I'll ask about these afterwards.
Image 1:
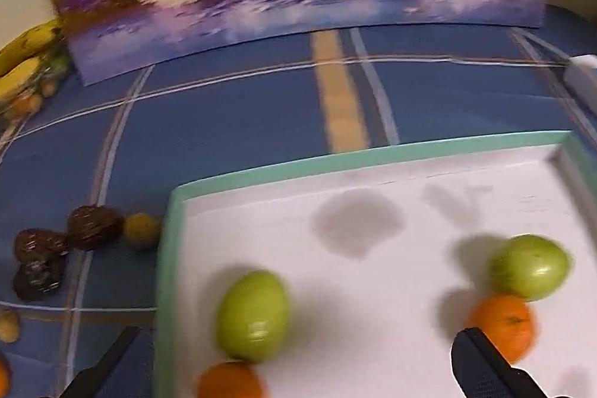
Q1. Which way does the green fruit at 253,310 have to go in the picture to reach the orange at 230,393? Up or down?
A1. down

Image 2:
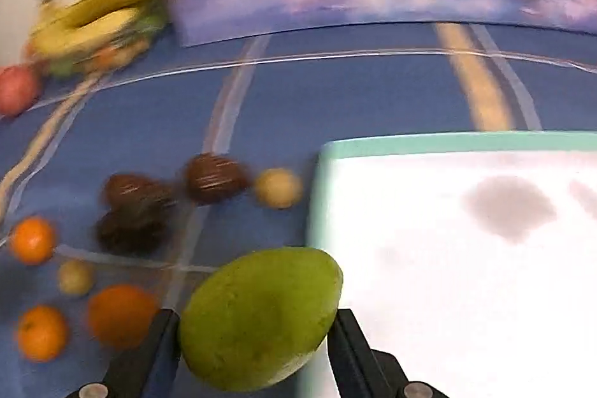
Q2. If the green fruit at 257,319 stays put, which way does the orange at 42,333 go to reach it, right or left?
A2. right

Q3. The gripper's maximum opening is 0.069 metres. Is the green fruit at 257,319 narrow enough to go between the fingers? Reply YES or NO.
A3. YES

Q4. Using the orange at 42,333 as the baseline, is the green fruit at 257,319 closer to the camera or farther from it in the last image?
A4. closer

